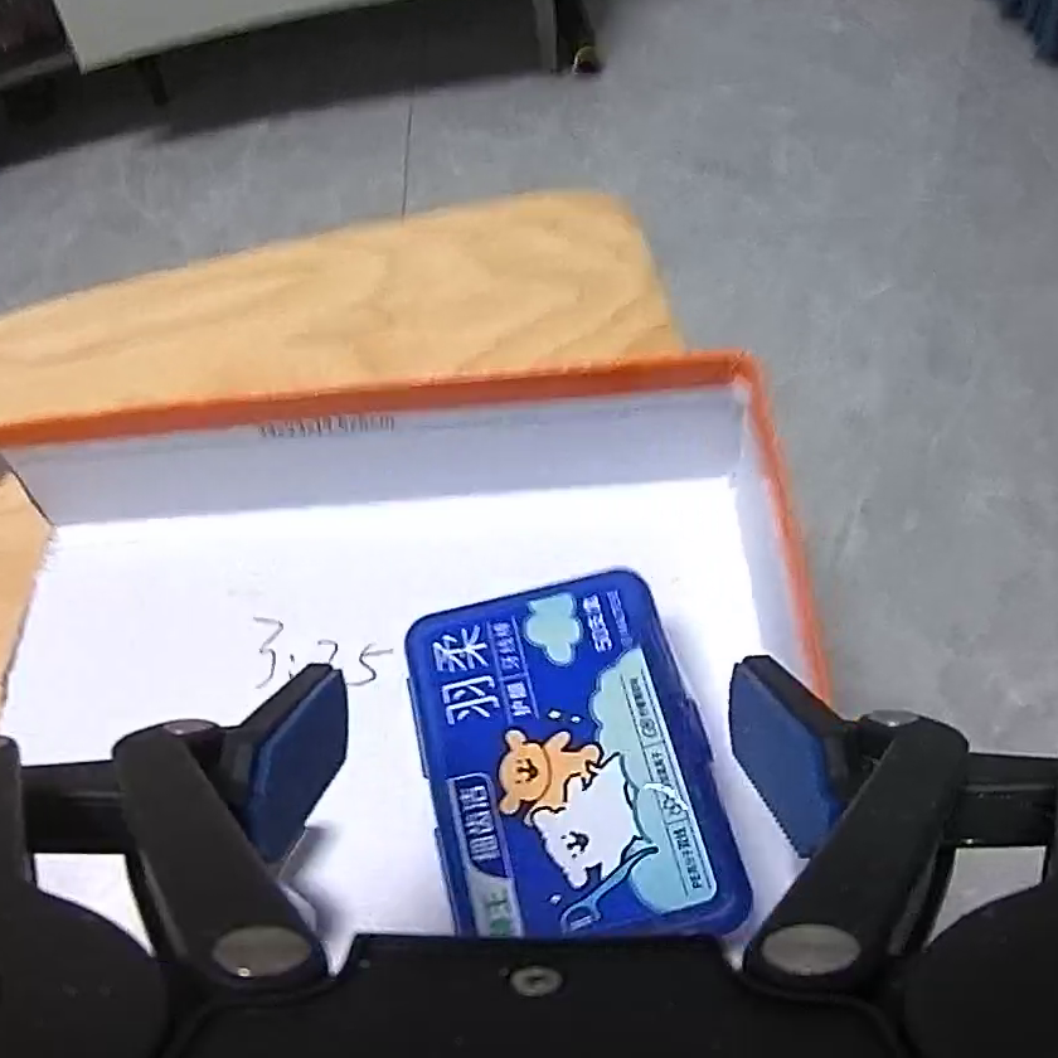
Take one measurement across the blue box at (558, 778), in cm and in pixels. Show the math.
True size ~ 5.8 cm
Opposite edges: (436, 809), (707, 741)
Apparent size = sqrt((707 - 436)**2 + (809 - 741)**2) = 279 px
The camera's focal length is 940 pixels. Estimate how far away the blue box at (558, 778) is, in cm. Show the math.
Distance = focal length * true size / apparent size = 940 * 5.8 / 279 = 19.5 cm
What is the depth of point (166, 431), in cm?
25.4
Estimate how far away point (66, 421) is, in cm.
25.3
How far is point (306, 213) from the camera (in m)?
1.05
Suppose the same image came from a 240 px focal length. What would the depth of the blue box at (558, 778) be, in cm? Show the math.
Distance = focal length * true size / apparent size = 240 * 5.8 / 279 = 5.0 cm
